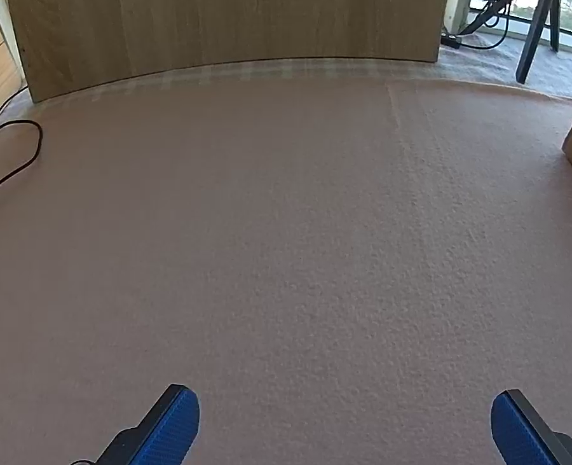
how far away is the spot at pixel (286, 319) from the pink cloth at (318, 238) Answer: Around 6.6 centimetres.
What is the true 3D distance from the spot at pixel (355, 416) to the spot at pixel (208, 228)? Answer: Around 17.1 centimetres.
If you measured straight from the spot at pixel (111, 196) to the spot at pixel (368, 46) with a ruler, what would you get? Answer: Around 33.1 centimetres.
